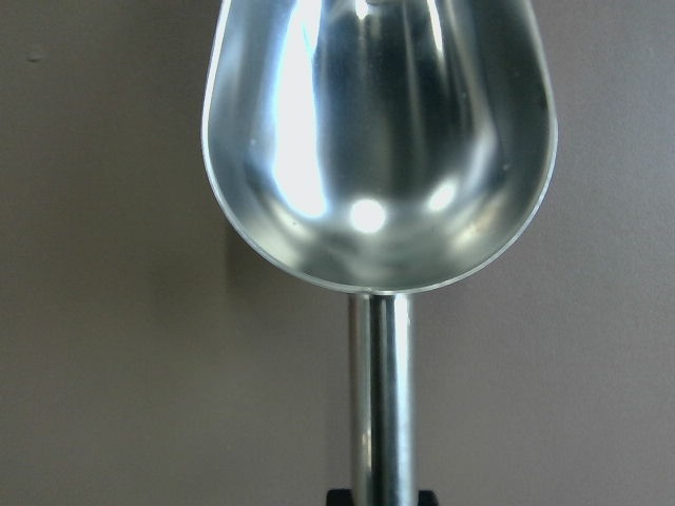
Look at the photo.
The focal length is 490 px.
| estimated depth of the spot at pixel (x=654, y=188) | 18.6 cm |
| closer to viewer the spot at pixel (x=601, y=85) vs the spot at pixel (x=373, y=300) | the spot at pixel (x=373, y=300) |
| distance camera to the spot at pixel (x=250, y=312) | 19.0 cm |
| depth reading for the spot at pixel (x=397, y=198) | 13.2 cm |
| point-to-point distance the spot at pixel (x=397, y=198)–the spot at pixel (x=373, y=300) | 3.1 cm |
| the spot at pixel (x=26, y=463) camera distance | 19.5 cm |
| the spot at pixel (x=397, y=293) z distance from camera | 11.8 cm |
| 3D dist the spot at pixel (x=250, y=312) to the spot at pixel (x=601, y=85) | 15.9 cm |
